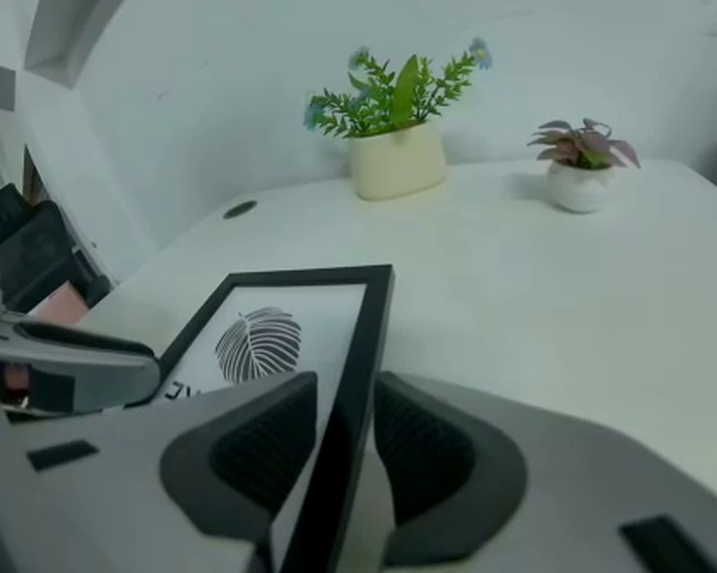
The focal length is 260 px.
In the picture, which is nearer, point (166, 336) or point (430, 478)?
point (430, 478)

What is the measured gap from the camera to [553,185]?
193 millimetres

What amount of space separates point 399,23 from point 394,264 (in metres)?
0.33

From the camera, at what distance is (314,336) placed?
151 millimetres

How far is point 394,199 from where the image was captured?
30.1 cm

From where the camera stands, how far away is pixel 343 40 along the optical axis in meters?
0.27

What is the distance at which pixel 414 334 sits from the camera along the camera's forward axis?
0.512 feet

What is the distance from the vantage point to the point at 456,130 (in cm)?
32.4

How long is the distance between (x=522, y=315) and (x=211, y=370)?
19.2 centimetres

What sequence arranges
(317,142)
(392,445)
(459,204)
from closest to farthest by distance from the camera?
(392,445) < (459,204) < (317,142)

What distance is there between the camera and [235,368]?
0.15m

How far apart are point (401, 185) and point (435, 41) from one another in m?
0.21

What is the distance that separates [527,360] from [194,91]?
664 millimetres

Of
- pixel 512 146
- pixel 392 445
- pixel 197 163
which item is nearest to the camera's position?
pixel 392 445

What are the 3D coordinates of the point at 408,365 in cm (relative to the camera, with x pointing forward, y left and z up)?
(14.2, -2.7, -4.4)

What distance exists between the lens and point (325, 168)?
42.9cm

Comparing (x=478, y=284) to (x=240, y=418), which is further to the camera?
(x=478, y=284)

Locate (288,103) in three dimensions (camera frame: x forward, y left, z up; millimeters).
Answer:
(361, 118, 309)

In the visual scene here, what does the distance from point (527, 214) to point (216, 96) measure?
0.56m

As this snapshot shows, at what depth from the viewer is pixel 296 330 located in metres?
0.15

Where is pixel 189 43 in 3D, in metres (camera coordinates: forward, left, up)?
(0.306, 0.330, 0.462)

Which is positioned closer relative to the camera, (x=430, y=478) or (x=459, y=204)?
(x=430, y=478)

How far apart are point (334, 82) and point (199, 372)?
41.2 centimetres
